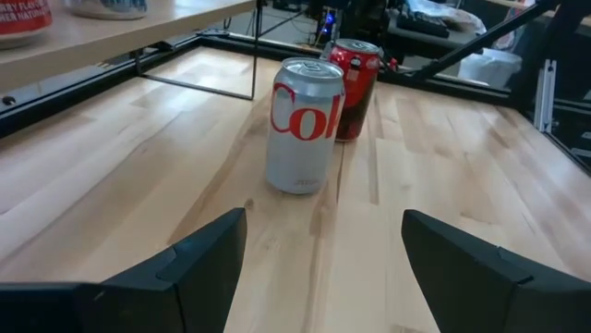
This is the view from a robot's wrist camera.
What's the left-right and up-down distance between where the gripper is pointing and the silver Diet Coke can seen at (302,125)?
Left 0.7 cm / up 0.3 cm
What's the left-right and up-down distance between where the gripper is pointing and the red Coke can seen at (355,75)?
[1] left 5.8 cm / up 3.9 cm
[2] right 5.8 cm / down 3.9 cm
[3] right 5.8 cm / up 3.9 cm
[4] left 5.8 cm / down 3.9 cm
[3] right 5.8 cm / up 3.9 cm
Quick one: depth of the silver Diet Coke can seen at (302,125)?
[1] 50.4 cm
[2] 25.9 cm
[3] 13.3 cm
[4] 6.8 cm
[2] 25.9 cm
